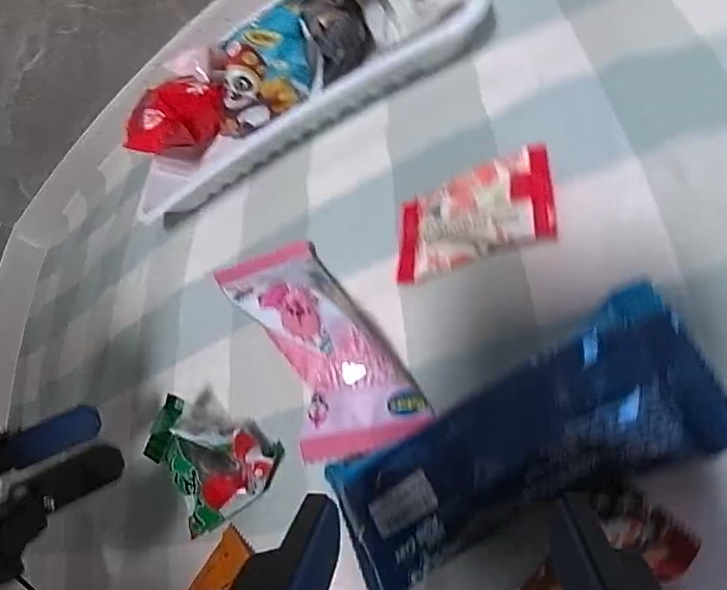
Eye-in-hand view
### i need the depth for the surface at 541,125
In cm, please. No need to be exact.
20 centimeters or so.

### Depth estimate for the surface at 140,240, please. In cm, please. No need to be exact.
About 39 centimeters.

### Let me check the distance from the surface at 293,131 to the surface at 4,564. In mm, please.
Somewhere around 273 millimeters.

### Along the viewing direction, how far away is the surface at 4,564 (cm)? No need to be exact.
19 centimeters.

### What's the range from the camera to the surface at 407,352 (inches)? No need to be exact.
Approximately 8 inches.

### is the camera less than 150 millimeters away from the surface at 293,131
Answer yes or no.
no

